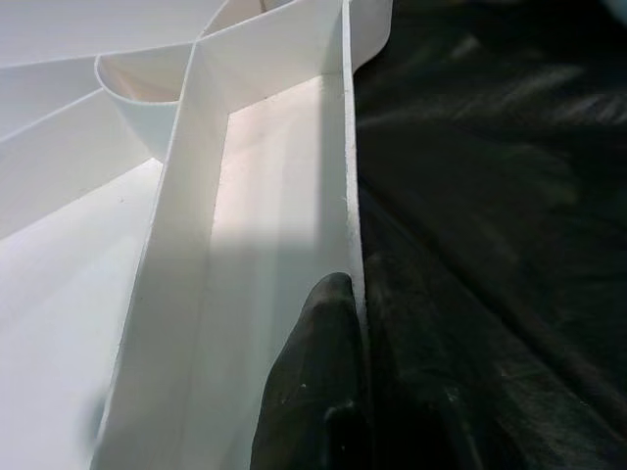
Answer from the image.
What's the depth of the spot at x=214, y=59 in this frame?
About 7.8 in
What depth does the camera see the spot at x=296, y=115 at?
About 7.8 in
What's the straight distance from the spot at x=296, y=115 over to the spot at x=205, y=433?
About 5.8 in
